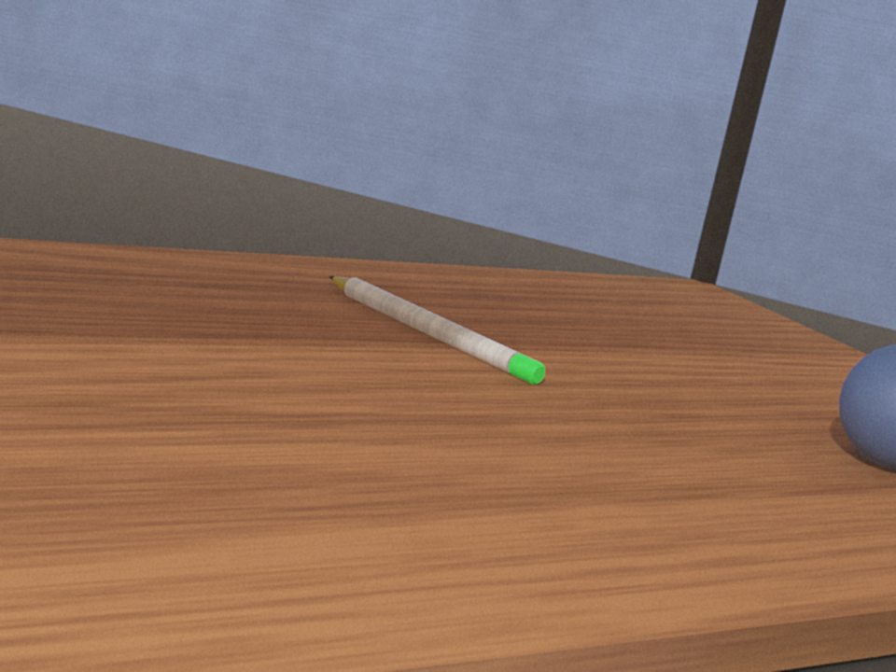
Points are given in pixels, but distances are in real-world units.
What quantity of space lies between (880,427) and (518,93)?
7.677 feet

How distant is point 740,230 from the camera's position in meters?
2.71

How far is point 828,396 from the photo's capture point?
48.4cm

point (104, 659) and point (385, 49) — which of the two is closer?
point (104, 659)

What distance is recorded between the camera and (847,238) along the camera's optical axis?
2701mm

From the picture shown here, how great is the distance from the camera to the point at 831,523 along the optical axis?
14.04 inches

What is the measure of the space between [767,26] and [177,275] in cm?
30.9

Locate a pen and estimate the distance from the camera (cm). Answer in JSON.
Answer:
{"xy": [443, 329], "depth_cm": 45.2}

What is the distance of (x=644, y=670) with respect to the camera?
0.27 metres

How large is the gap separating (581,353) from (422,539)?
0.19 meters

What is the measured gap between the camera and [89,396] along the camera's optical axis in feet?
1.13

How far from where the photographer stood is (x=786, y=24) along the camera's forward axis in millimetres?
2601

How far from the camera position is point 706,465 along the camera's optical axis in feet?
1.26

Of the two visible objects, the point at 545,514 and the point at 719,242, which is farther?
the point at 719,242

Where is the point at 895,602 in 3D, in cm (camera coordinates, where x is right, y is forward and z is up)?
(10.7, 31.3, -6.4)

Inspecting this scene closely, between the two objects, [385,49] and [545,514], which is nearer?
[545,514]

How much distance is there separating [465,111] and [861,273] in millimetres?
891

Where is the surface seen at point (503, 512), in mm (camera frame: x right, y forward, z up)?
(14, 321, -43)
